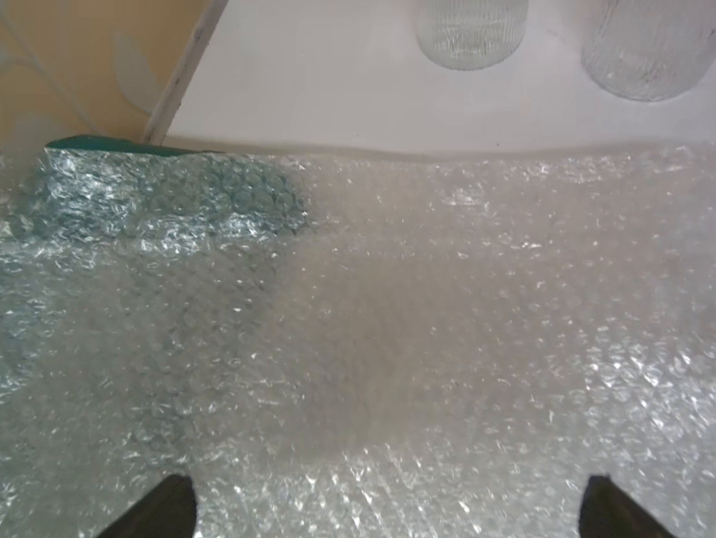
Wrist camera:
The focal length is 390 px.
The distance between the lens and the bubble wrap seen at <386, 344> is 9 inches.
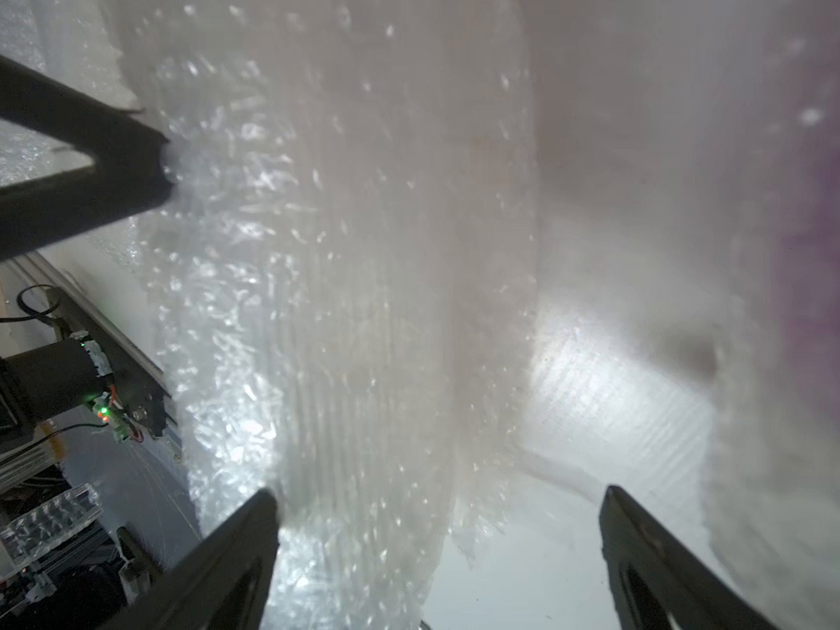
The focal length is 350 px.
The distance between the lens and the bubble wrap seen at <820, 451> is 4 inches.
